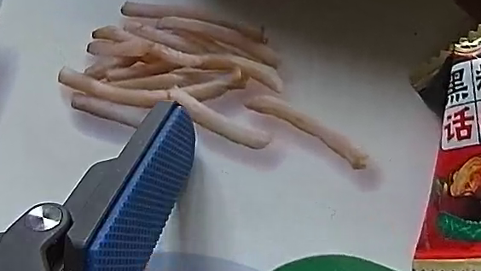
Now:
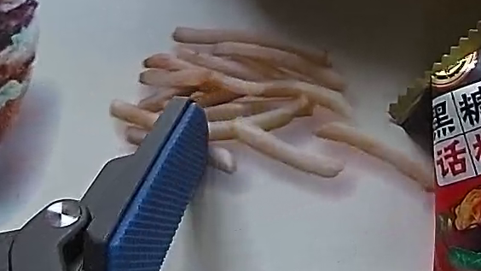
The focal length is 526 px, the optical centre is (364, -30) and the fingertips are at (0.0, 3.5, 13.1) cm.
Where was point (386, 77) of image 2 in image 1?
[324, 55]
